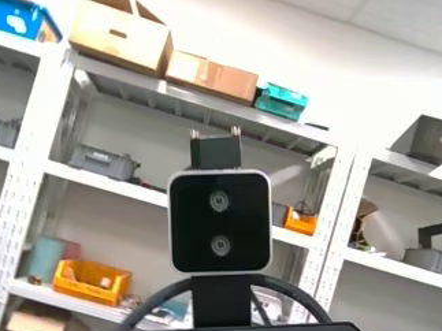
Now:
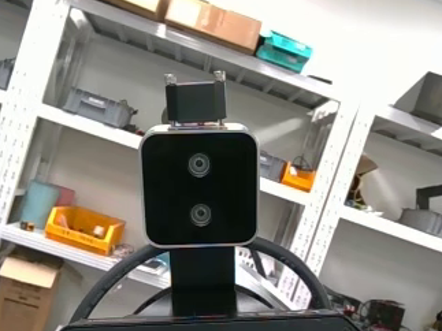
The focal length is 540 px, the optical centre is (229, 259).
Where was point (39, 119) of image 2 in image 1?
[45, 175]
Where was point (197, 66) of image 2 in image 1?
[197, 119]
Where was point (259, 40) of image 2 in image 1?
[256, 92]
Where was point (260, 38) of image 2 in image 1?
[257, 90]
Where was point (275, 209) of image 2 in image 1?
[280, 254]
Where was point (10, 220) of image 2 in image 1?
[18, 275]
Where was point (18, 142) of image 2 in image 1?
[26, 198]
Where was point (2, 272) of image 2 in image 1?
[10, 327]
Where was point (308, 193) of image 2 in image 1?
[311, 236]
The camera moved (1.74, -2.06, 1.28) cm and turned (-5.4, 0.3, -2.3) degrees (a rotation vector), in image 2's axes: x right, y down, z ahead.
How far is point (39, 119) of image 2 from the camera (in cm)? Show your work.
Same point in image 1: (45, 175)
Lens distortion: small
Corrected for the turn = (45, 175) rotated by (5.4, -0.3, 2.3) degrees = (43, 114)
Disparity in y = 114 − 119 = -5 px, too small to triangulate
Depth by eye ≈ 236.9 cm
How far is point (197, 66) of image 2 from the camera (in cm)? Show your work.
Same point in image 1: (197, 119)
Lens distortion: small
Corrected for the turn = (197, 119) rotated by (5.4, -0.3, 2.3) degrees = (200, 62)
Disparity in y = 62 − 66 = -4 px, too small to triangulate
Depth by eye ≈ 262.8 cm
